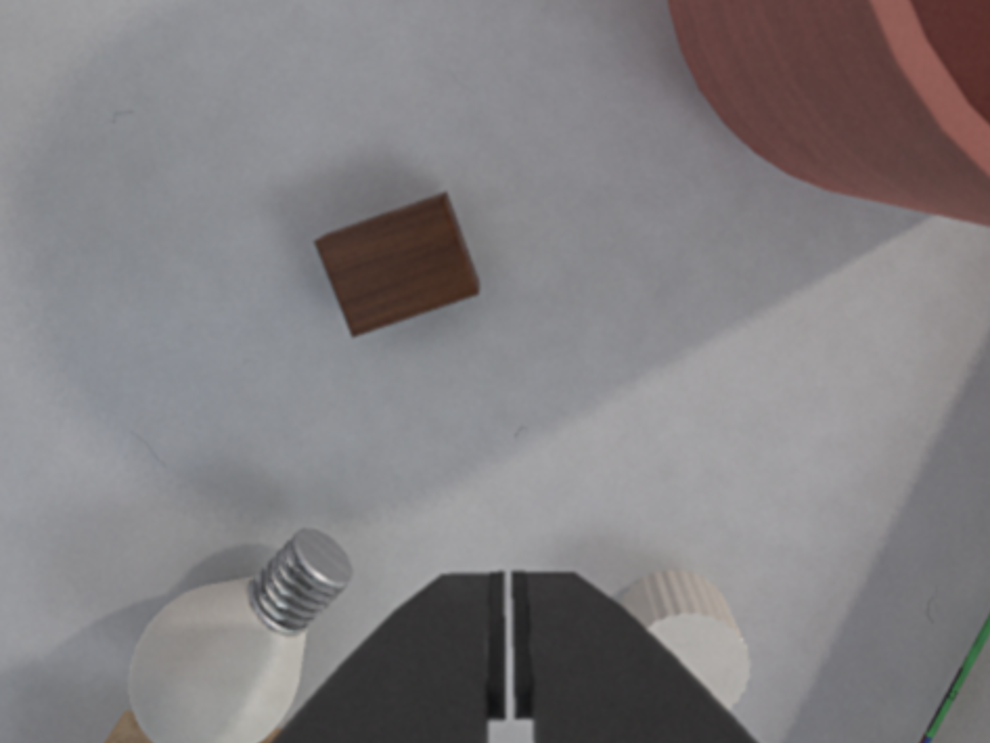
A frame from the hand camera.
To center the bulb on the gripper's axis, what sideways and vertical motion is required, in mm? Answer: Left: 48mm / down: 31mm
Check whether the end effector's approach axis comes within 30mm of the cap. Answer: Nope
Nearest to the fingers out of the block near (398, 264) and the surface at (463, 65)? Answer: The block near (398, 264)
Which way is the surface at (45, 530), left or right of the gripper jaws? Answer: Left
